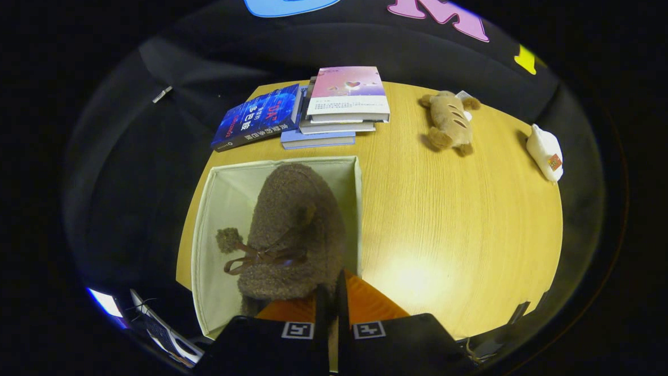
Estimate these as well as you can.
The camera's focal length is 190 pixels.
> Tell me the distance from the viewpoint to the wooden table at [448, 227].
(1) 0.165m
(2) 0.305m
(2)
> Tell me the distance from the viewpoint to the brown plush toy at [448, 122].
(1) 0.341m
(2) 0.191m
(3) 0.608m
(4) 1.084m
(1)
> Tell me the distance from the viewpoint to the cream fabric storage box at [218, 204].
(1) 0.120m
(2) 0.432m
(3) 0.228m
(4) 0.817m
(3)
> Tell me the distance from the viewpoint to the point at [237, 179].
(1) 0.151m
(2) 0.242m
(2)
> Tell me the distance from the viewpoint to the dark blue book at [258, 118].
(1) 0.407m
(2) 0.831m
(1)
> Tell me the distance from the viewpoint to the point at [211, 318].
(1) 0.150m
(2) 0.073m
(1)
